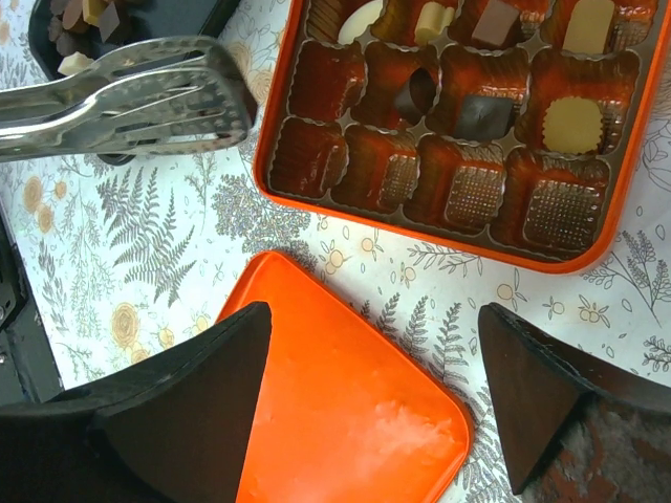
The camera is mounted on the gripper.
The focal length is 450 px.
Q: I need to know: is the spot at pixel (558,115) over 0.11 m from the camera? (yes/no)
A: yes
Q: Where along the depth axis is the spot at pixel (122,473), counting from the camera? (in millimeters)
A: 67
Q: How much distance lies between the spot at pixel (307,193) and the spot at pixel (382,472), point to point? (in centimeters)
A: 17.0
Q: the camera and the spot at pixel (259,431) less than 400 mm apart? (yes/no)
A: yes
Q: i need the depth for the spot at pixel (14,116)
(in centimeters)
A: 19.4
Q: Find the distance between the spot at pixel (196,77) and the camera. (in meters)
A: 0.177
